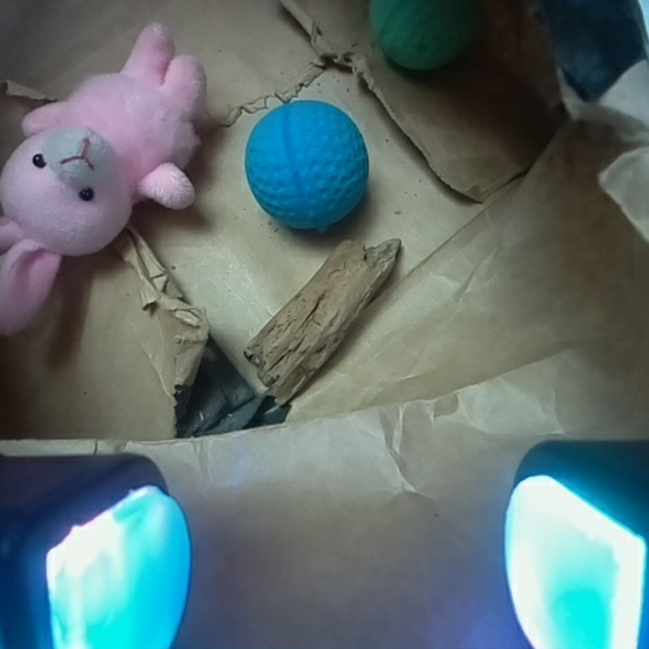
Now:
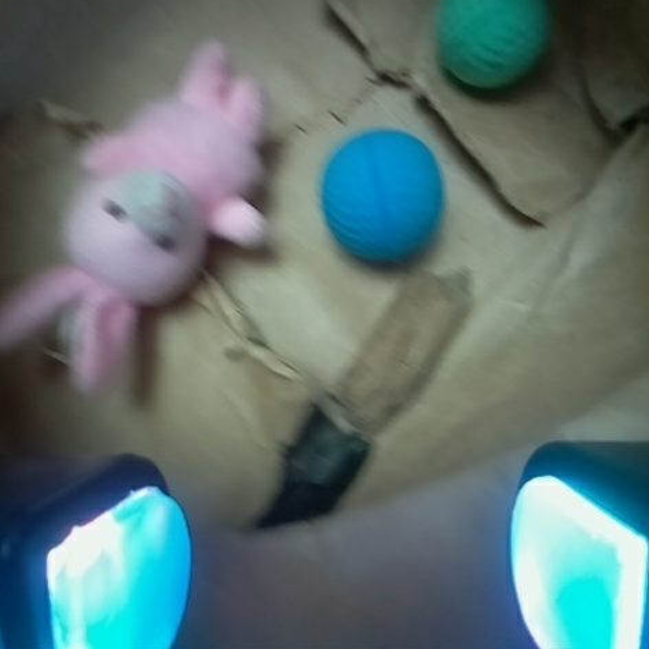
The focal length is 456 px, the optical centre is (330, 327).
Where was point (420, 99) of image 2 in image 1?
[361, 82]
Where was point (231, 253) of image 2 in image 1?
[165, 219]
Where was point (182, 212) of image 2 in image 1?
[99, 164]
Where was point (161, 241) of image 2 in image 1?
[80, 191]
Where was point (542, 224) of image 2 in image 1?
[479, 202]
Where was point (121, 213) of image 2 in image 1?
[45, 164]
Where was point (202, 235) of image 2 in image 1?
[128, 194]
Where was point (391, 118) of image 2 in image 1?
[332, 98]
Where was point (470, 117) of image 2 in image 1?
[407, 97]
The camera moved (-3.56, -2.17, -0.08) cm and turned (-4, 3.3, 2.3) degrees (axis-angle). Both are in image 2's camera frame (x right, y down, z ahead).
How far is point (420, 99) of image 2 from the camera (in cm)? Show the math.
Match in image 1: (361, 82)
Lens distortion: small
With the camera's turn undone = (361, 82) rotated by (4, -3.3, -2.3) degrees = (325, 39)
Disparity in x = 325 - 420 = -95 px
Pixels from centre = 325 - 330 = -5 px
Depth = (focal length × move right - pixels from centre × move ahead) / disparity = (456 × (-3.56) - (-5) × (-0.08)) / (-95) = (-1623.36 - 0.4) / (-95) = -1623.76 / (-95) = 17.1 cm
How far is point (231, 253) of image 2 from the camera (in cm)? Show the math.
Match in image 1: (165, 219)
Lens distortion: small
With the camera's turn undone = (165, 219) rotated by (4, -3.3, -2.3) degrees = (126, 189)
Disparity in x = 126 - 231 = -105 px
Pixels from centre = 126 - 330 = -204 px
Depth = (focal length × move right - pixels from centre × move ahead) / disparity = (456 × (-3.56) - (-204) × (-0.08)) / (-105) = (-1623.36 - 16.32) / (-105) = -1639.68 / (-105) = 15.6 cm
